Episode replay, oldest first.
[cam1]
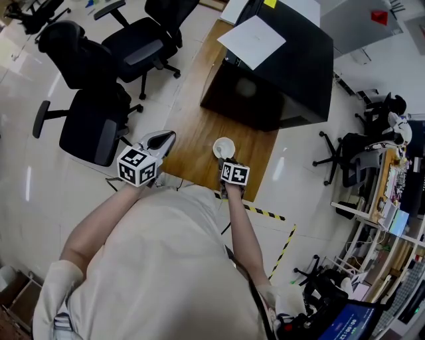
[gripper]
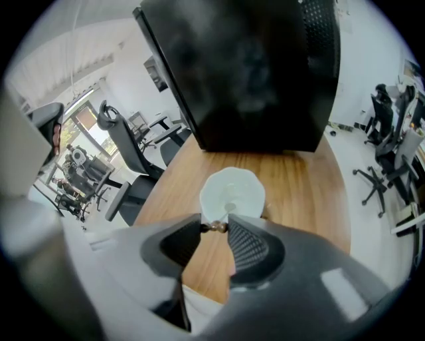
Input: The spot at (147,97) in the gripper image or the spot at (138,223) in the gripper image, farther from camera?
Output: the spot at (147,97) in the gripper image
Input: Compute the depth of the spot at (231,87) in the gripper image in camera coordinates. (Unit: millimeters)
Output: Looks like 169 millimeters.
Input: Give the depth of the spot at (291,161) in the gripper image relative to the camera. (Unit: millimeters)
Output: That's 243 millimeters.
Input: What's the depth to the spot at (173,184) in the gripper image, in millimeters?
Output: That's 320 millimeters.
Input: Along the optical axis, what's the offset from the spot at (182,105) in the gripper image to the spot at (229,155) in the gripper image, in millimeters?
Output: Looks like 86 millimeters.
